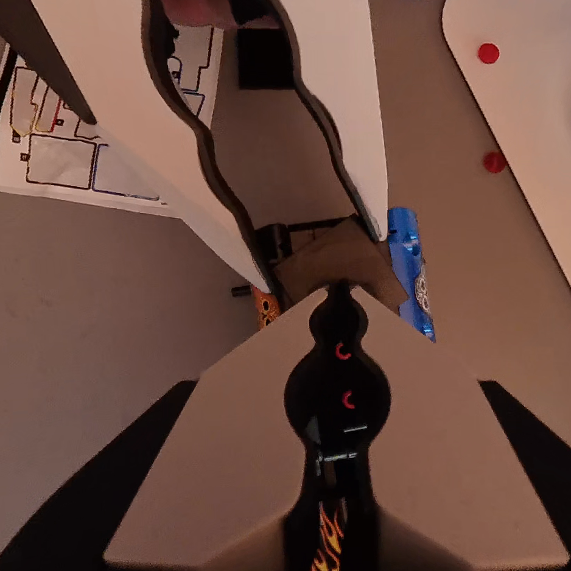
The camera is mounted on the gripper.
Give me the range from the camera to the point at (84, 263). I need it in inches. 10.1 inches or so.
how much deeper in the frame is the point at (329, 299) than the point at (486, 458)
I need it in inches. The point at (329, 299) is farther by 1.9 inches.
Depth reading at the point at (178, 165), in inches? 5.5 inches, roughly.
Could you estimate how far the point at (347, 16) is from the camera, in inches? The point at (347, 16) sits about 5.1 inches away.
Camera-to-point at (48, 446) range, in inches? 9.5 inches from the camera.
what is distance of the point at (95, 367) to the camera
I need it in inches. Maybe 9.7 inches.
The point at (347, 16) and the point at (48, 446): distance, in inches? Looks like 8.8 inches.
